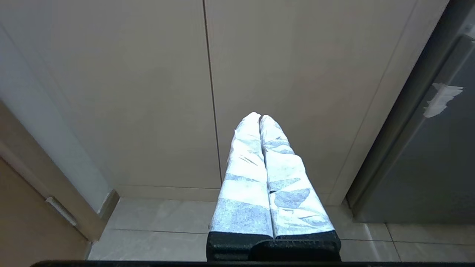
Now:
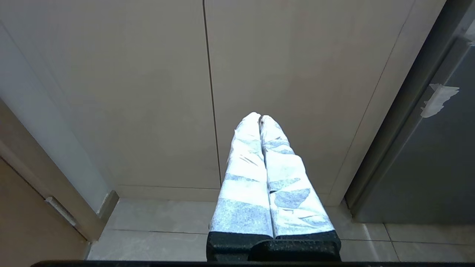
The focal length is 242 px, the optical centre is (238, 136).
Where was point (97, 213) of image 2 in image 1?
[97, 212]
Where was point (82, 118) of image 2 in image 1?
[82, 118]
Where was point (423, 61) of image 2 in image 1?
[426, 60]
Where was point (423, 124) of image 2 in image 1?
[425, 125]
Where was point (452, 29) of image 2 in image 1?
[456, 28]
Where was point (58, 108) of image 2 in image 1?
[58, 108]
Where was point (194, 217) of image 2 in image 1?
[195, 216]
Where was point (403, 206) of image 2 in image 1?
[405, 207]
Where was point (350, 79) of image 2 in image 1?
[352, 79]
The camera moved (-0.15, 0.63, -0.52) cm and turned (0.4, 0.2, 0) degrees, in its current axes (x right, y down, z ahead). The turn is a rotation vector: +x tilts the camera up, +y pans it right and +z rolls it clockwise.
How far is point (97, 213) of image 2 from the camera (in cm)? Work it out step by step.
Same point in image 1: (97, 212)
Lens distortion: small
Without the rotation = (97, 212) rotated by (-0.4, -0.2, 0) degrees = (96, 214)
Disparity in x = 96 - 97 = -1 px, too small to triangulate
Depth by eye: about 121.7 cm
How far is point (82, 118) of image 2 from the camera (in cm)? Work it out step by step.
Same point in image 1: (82, 118)
Lens distortion: small
Without the rotation = (82, 118) rotated by (-0.4, -0.2, 0) degrees = (81, 120)
Disparity in y = 120 - 118 = 2 px, too small to triangulate
Depth by eye: about 95.9 cm
